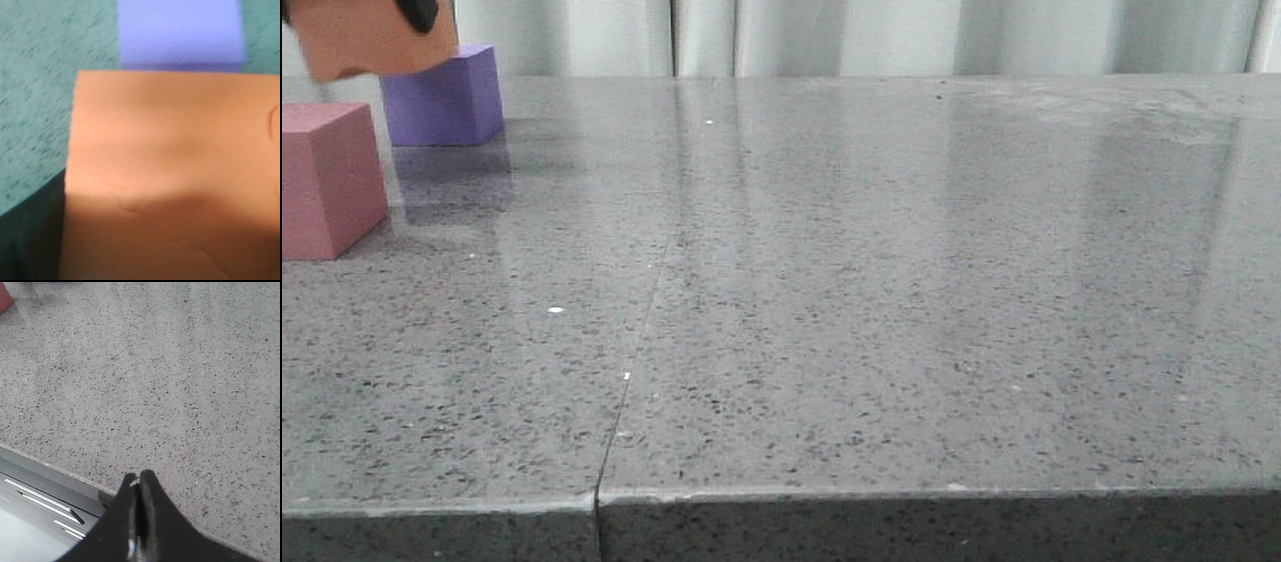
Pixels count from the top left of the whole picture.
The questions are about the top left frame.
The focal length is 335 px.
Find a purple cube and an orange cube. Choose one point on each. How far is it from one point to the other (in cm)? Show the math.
Purple cube: at (179, 12), depth: about 16.8 cm
Orange cube: at (175, 176), depth: about 8.8 cm
Difference in the image plane: about 6.5 cm
Depth difference = 16.8 - 8.8 = 8.0 cm
Total distance = sqrt(difference in the image plane^2 + depth difference^2) = sqrt(6.5^2 + 8.0^2) = 10.3 cm
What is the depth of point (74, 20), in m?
0.229
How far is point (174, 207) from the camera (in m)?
0.087
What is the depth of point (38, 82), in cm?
21.7
